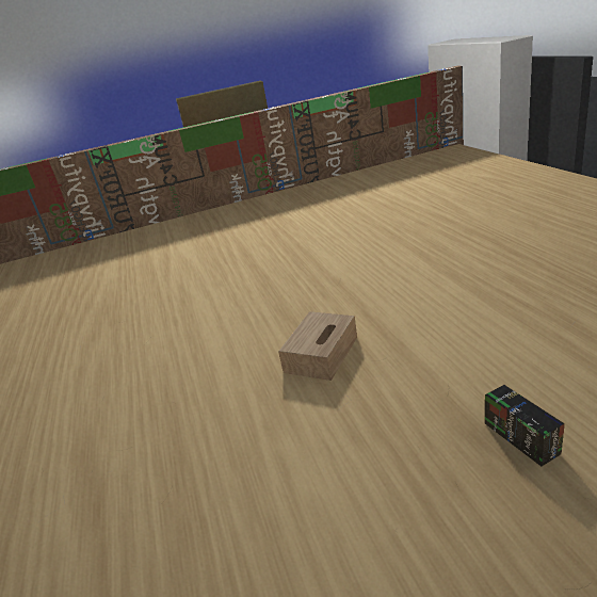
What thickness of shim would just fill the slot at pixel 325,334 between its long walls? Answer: About 1.0 cm
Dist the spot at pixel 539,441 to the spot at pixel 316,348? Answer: About 20.8 cm
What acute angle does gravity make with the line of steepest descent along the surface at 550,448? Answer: About 0 degrees
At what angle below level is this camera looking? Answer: About 28 degrees
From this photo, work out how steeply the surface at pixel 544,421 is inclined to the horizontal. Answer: About 0 degrees
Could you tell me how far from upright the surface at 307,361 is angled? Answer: About 0 degrees
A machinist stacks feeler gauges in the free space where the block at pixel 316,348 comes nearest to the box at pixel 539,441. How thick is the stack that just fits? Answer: About 14.2 cm
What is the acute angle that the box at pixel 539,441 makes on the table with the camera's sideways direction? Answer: About 63 degrees
